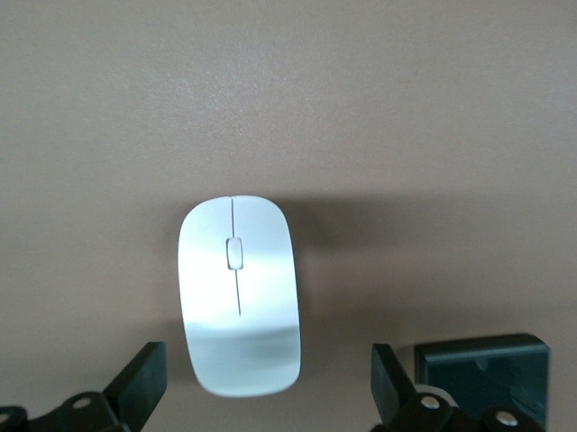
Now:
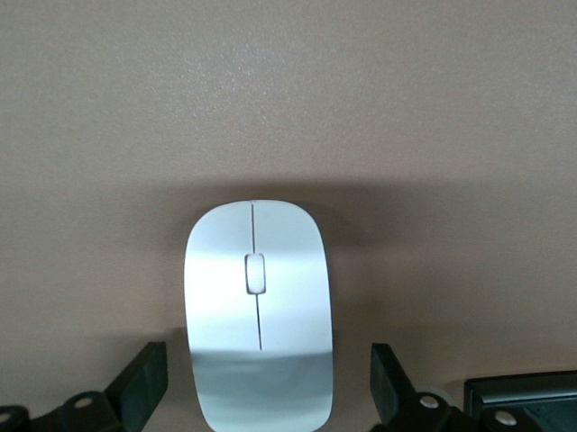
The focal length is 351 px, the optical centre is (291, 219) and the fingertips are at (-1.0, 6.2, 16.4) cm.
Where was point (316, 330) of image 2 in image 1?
[285, 304]
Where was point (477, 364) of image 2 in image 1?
[423, 332]
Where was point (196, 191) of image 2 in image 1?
[187, 190]
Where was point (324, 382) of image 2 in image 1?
[293, 349]
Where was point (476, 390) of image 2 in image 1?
[422, 352]
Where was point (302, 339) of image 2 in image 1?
[274, 311]
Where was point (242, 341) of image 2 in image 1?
[227, 313]
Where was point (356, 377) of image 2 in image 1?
[322, 347]
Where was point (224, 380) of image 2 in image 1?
[212, 344]
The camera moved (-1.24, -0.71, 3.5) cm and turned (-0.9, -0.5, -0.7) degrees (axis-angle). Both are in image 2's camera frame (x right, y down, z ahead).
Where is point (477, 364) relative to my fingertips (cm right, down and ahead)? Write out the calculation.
Same point in image 1: (423, 332)
Lens distortion: small
Corrected for the turn = (423, 332) rotated by (0.9, 0.5, 0.7) degrees = (424, 328)
Parallax in x = 424 - 477 = -53 px
Pixels from centre = 424 - 291 = 133 px
Depth = (focal length * move right - pixels from centre * move ahead) / parallax = (351 * (-1.24) - 133 * 3.5) / (-53) = (-435.24 - 465.5) / (-53) = -900.74 / (-53) = 17.0 cm
Right of the camera = (x - centre x) * depth / focal length = (477 - 291) * 17.0 / 351 = 9.0 cm
Down from the camera = (y - centre y) * depth / focal length = (364 - 219) * 17.0 / 351 = 7.0 cm
Offset = (right, down, depth) - fingertips = (9.0, 7.0, 17.0) - (-1.0, 6.2, 16.4) = (10.0, 0.8, 0.6) cm
Is that point where the fingertips would close? no
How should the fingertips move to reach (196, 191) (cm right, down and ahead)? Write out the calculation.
Same point in image 1: (187, 190)
Lens distortion: small
Corrected for the turn = (187, 190) rotated by (0.9, 0.5, 0.7) degrees = (191, 183)
Parallax in y = 183 - 191 = -8 px, too small to triangulate
Depth by eye: about 14.9 cm
Right of the camera = (x - centre x) * depth / focal length = (196 - 291) * 14.9 / 351 = -4.0 cm
Down from the camera = (y - centre y) * depth / focal length = (191 - 219) * 14.9 / 351 = -1.2 cm
Offset = (right, down, depth) - fingertips = (-4.0, -1.2, 14.9) - (-1.0, 6.2, 16.4) = (-3.0, -7.4, -1.5) cm
Is that point where the fingertips would close? no
